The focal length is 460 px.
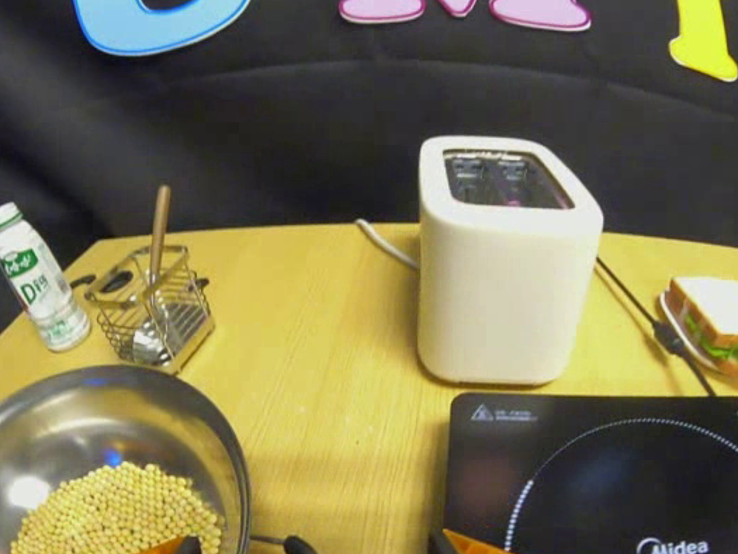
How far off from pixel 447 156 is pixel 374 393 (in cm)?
25.8

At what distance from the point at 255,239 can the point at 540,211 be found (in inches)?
17.97

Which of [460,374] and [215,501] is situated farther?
[460,374]

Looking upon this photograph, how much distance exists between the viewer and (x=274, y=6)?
21.45 inches

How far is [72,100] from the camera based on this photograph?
566mm

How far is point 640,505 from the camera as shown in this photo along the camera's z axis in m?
0.20

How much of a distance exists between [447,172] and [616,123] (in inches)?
17.62

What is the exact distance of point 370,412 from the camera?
0.34m

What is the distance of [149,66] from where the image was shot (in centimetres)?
57.3

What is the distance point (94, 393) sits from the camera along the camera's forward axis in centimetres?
28.0

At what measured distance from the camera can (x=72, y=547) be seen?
0.662ft

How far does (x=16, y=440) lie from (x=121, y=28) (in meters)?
0.65

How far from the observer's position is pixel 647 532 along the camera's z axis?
18.3 cm

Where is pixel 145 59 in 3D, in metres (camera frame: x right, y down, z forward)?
(-0.320, -0.401, 0.565)

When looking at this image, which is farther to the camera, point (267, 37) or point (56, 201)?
point (56, 201)

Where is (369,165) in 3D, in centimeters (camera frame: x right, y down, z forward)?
(0.4, -19.8, 68.9)

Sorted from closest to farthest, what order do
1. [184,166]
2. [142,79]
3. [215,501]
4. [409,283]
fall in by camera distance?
[215,501] → [409,283] → [142,79] → [184,166]

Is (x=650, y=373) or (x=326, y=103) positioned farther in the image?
(x=326, y=103)

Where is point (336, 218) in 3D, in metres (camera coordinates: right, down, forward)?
(-0.051, -0.109, 0.738)

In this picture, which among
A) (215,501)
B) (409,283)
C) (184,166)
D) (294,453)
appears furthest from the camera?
(184,166)

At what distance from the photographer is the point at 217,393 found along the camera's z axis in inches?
14.70

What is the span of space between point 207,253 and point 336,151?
26.4 centimetres

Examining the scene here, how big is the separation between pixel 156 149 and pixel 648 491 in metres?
0.77
